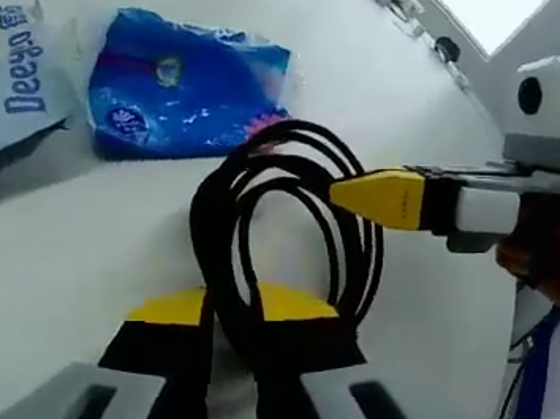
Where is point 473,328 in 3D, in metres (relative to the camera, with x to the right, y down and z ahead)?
(0.200, 0.131, 0.286)

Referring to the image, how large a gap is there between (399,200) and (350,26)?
450 millimetres

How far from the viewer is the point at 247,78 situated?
19.9 cm

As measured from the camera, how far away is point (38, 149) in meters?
0.114

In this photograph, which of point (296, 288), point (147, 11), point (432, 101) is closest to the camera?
point (147, 11)

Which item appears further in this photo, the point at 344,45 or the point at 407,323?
the point at 344,45

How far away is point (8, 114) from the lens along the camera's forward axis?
0.084m

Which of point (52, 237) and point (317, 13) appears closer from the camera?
point (52, 237)

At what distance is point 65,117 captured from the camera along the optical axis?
99 millimetres

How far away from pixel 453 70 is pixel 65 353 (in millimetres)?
1379

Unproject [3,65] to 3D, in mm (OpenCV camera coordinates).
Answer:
(-110, -52, 90)

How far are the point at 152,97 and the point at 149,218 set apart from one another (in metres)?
0.066

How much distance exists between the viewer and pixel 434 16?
165.2 cm

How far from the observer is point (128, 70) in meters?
0.143

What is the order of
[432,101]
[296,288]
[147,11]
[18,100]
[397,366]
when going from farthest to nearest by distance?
[432,101] → [397,366] → [296,288] → [147,11] → [18,100]

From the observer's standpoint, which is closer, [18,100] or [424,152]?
[18,100]

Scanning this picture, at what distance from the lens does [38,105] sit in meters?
0.093

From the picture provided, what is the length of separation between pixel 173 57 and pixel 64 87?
74 millimetres

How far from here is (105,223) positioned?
124 millimetres

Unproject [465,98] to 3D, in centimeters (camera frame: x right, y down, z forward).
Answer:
(65.0, -33.6, 96.9)

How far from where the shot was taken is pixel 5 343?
0.079m

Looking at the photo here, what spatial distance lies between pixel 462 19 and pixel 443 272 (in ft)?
6.591

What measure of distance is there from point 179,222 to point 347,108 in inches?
8.69
